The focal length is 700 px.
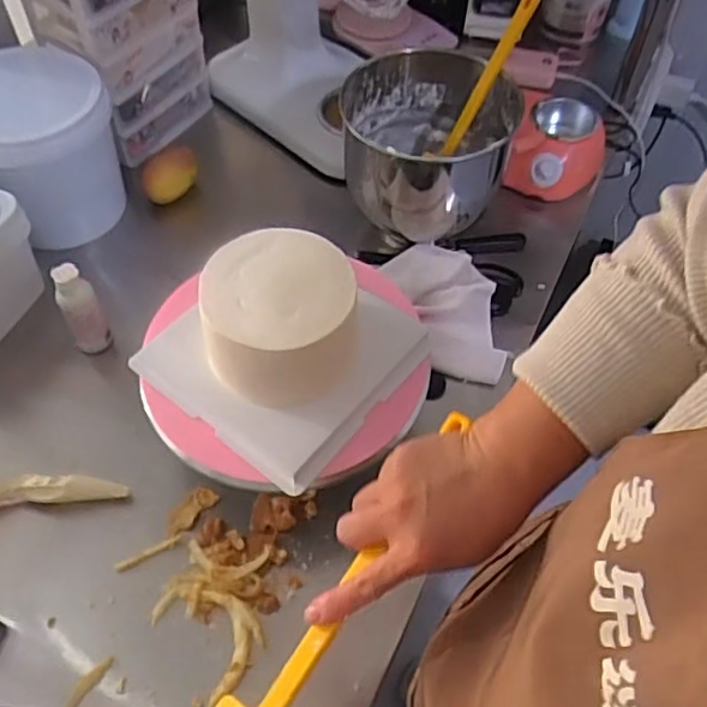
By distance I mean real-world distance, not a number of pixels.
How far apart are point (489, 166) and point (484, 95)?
0.305 ft

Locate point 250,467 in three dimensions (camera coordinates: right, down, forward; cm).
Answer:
(-9.6, 10.6, 65.6)

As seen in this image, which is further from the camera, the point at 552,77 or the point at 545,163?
the point at 552,77

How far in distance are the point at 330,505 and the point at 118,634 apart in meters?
0.240

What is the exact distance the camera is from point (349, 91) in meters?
0.912

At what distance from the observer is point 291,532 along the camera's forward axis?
0.741 m

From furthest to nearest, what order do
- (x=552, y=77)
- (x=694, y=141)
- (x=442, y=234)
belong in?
(x=694, y=141) → (x=552, y=77) → (x=442, y=234)

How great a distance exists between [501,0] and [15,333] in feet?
3.093

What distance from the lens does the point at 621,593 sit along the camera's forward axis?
31.7 centimetres

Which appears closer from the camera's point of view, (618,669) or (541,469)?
(618,669)

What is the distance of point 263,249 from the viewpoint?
2.140ft

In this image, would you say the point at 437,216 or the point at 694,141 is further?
the point at 694,141

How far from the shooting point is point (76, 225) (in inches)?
37.54

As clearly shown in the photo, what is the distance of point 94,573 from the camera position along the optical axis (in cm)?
71.6

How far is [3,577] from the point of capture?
710mm

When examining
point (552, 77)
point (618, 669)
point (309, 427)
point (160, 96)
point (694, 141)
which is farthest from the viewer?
point (694, 141)

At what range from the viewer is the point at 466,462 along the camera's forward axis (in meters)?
0.435

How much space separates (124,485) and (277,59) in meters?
0.698

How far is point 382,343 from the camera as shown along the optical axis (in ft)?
2.343

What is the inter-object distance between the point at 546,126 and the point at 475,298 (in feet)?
1.114

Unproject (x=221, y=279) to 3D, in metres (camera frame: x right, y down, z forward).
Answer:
(-0.119, -0.067, 0.637)

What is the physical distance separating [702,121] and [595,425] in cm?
106.2

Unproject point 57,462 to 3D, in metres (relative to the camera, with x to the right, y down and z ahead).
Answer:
(-0.336, 0.123, 0.803)
